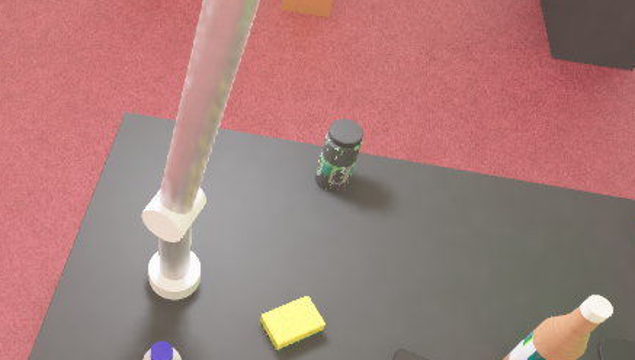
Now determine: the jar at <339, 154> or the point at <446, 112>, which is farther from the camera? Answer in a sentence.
Checking the jar at <339, 154> against the point at <446, 112>, the farther from the camera turns out to be the point at <446, 112>.
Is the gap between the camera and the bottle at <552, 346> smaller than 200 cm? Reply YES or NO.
YES
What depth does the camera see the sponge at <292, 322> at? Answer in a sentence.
Seen from the camera, the sponge at <292, 322> lies at a depth of 97.4 cm.
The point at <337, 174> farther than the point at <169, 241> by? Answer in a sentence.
Along the optical axis, the point at <337, 174> is offset behind the point at <169, 241> by 25.7 cm.
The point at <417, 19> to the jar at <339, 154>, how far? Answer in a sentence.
Between the point at <417, 19> and the jar at <339, 154>, the distance is 193.3 cm.
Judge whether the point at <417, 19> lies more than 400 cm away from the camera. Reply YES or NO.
NO
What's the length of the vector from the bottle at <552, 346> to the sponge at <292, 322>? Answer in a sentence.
The straight-line distance between the bottle at <552, 346> and the sponge at <292, 322> is 35.3 cm.
